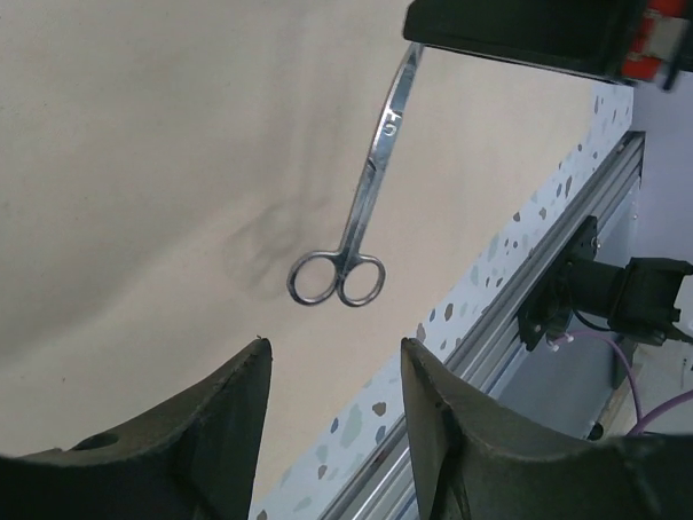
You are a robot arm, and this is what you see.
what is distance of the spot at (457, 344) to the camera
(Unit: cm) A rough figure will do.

The spot at (457, 344) sits about 41 centimeters away.

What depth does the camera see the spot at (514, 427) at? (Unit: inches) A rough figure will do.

The spot at (514, 427) sits about 3 inches away.

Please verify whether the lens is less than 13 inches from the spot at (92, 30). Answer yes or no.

Yes.

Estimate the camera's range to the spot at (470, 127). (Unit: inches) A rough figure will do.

Roughly 13 inches.

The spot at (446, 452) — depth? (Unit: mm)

It's 76 millimeters away.

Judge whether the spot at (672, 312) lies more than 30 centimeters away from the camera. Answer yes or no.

Yes.

